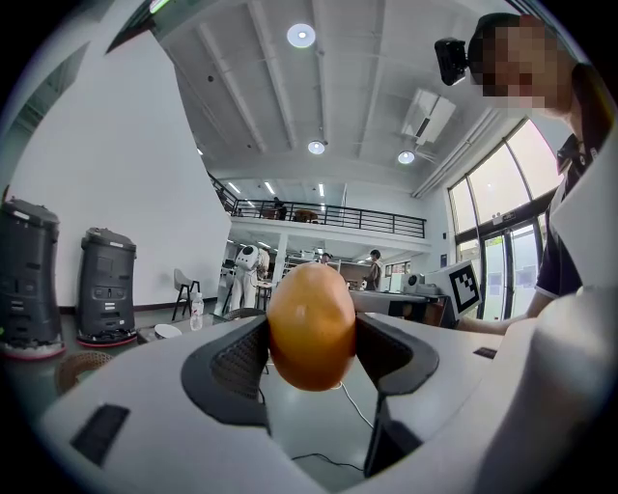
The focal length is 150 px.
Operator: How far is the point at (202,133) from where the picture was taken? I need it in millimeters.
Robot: 4472
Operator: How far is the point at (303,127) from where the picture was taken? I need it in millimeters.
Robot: 4584
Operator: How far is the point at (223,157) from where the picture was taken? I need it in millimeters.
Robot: 6177
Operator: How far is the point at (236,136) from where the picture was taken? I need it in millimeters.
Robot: 4900
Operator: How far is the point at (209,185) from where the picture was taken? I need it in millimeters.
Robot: 2539
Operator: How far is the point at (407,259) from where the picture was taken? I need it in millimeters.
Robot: 6034
